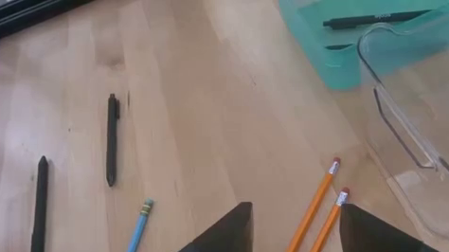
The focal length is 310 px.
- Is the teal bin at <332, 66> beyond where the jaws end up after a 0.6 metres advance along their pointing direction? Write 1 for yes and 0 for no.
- 0
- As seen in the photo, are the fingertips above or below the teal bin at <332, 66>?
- Below.
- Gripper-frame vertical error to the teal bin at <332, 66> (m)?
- Up 0.045 metres.
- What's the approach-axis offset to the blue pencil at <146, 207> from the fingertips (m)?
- 0.191 metres.
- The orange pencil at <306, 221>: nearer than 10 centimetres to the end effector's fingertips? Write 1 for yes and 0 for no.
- 0
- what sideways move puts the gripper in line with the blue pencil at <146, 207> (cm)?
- Left 14.1 centimetres.
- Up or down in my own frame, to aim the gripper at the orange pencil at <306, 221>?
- Down.
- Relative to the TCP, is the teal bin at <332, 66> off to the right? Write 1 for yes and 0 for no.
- 1
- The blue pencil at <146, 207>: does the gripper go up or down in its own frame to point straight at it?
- Down.
